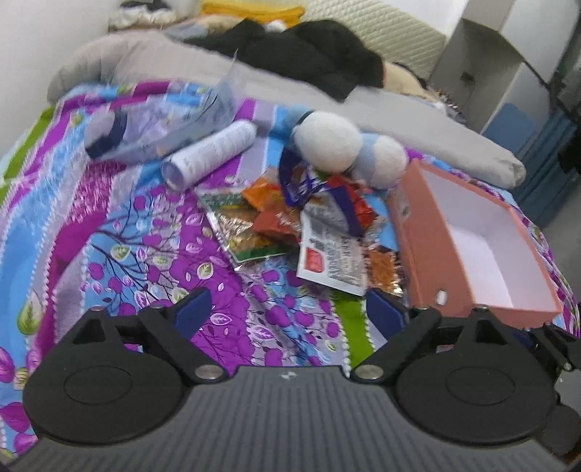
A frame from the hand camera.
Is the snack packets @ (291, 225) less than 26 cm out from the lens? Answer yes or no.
No.
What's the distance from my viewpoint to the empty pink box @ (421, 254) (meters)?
I'd estimate 0.377 m.
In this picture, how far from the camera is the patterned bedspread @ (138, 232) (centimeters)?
31.0 cm from the camera.
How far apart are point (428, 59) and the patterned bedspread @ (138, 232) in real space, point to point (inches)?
I'd say 87.0 in.
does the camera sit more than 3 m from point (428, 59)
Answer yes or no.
No.
